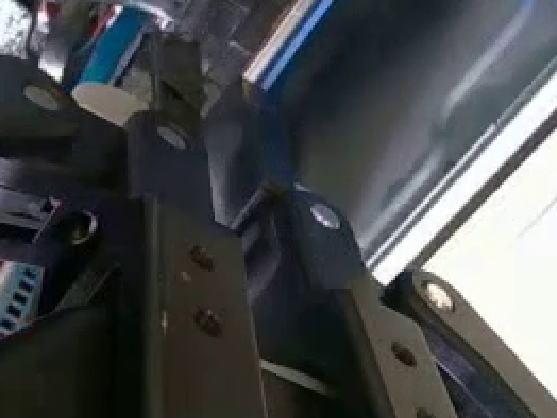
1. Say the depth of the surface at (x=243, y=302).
Depth: 9.2 cm.
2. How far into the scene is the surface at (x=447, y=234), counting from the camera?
The depth is 18.5 cm.
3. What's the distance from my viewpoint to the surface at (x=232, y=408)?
Somewhere near 7.7 cm.
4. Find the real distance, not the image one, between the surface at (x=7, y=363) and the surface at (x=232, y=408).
Estimated: 2.1 cm.
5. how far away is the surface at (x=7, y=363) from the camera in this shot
It's roughly 7.6 cm from the lens.
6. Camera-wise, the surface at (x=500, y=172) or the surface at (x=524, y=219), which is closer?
The closer one is the surface at (x=500, y=172).
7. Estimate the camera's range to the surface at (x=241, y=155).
Maybe 13.7 cm.
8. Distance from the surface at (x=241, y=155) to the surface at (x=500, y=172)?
Around 6.5 cm, point to point.
